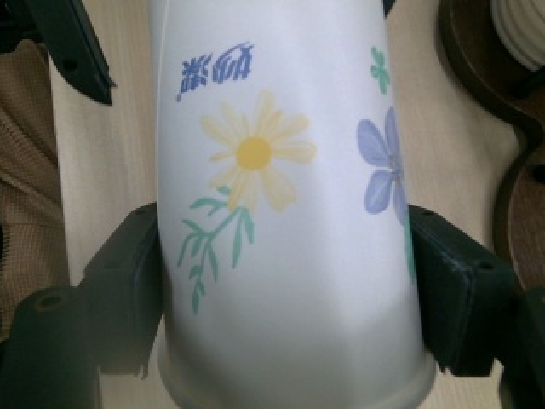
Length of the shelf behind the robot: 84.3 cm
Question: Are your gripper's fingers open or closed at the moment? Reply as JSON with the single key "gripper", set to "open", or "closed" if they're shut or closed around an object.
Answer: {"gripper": "closed"}

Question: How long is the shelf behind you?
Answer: The shelf behind me is 84.3 cm long.

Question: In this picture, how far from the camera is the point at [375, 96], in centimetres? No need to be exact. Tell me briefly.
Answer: The point at [375, 96] sits about 6 cm away.

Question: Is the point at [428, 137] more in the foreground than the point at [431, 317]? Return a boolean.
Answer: false

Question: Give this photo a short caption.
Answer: Floral white cup between gripper fingers

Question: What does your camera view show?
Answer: A white paper cup printed with flowers is held between two black gripper fingers above a light wooden surface, with a dark brown object off to the right.

